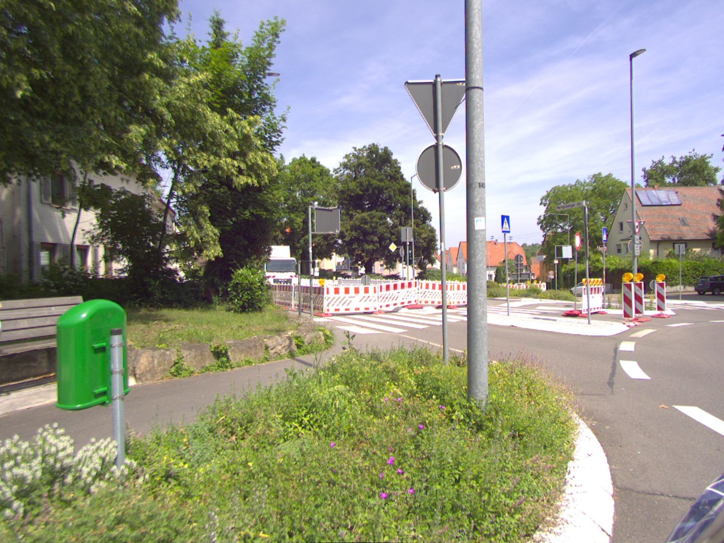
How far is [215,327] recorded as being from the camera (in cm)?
856

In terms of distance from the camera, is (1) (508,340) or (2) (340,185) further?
(2) (340,185)

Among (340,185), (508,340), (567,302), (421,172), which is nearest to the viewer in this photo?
(421,172)

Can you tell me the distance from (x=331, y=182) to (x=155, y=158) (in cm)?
4112

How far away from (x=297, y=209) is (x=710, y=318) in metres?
39.7

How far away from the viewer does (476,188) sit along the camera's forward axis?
372 centimetres

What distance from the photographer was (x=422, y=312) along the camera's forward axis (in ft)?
55.6

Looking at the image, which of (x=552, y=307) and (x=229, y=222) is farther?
(x=552, y=307)

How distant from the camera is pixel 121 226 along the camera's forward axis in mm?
12177

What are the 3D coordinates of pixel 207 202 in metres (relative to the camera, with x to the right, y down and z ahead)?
(-4.08, -1.74, 11.80)

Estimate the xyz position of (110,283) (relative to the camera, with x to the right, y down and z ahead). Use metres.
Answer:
(-6.73, 0.30, 11.99)

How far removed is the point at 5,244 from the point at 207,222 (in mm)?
9271

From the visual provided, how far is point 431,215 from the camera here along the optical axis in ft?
141

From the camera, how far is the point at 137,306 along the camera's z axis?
1158cm

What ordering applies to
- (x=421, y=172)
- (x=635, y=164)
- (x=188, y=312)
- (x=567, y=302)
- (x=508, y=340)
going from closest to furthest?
(x=421, y=172)
(x=508, y=340)
(x=188, y=312)
(x=635, y=164)
(x=567, y=302)

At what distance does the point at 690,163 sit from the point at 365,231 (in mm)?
53237

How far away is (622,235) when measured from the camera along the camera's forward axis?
186 feet

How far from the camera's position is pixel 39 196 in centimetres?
1609

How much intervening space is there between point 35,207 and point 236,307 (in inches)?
401

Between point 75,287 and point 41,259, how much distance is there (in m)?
6.45

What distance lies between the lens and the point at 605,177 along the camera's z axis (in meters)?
61.2

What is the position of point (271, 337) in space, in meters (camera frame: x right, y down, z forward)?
(-1.50, 1.05, 7.42)
